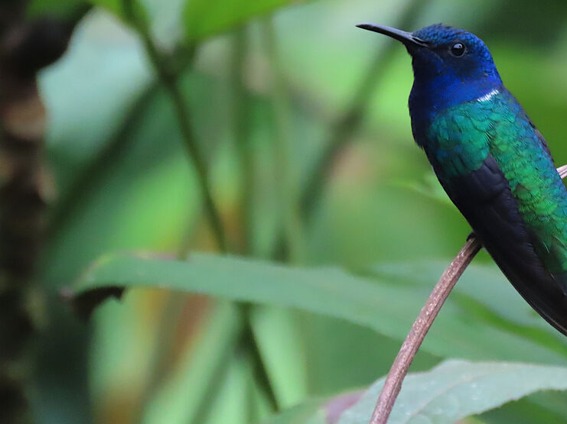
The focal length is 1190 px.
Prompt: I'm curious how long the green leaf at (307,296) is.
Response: about 14.4cm

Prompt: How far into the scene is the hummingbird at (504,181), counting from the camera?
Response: about 30.5cm

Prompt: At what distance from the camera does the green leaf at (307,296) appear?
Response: about 34.7cm

